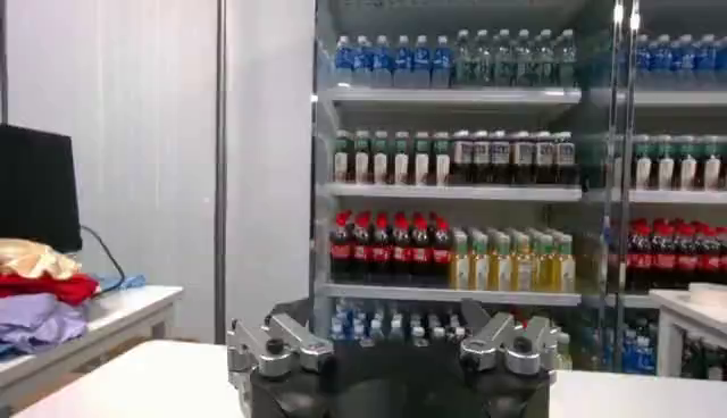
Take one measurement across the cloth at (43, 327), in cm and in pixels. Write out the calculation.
Real size ≈ 11.0 cm
Opposite edges: (43, 293), (43, 350)
Apparent size = 350 − 293 = 57 px
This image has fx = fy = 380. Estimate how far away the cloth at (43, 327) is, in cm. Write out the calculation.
Distance from the camera = focal length × real size / apparent size = 380 × 11.0 / 57 = 73.3 cm
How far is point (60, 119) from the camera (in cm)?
209.5
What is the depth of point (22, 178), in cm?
88.5
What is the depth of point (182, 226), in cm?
202.8
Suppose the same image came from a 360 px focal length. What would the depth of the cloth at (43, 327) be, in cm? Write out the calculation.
Distance from the camera = focal length × real size / apparent size = 360 × 11.0 / 57 = 69.5 cm
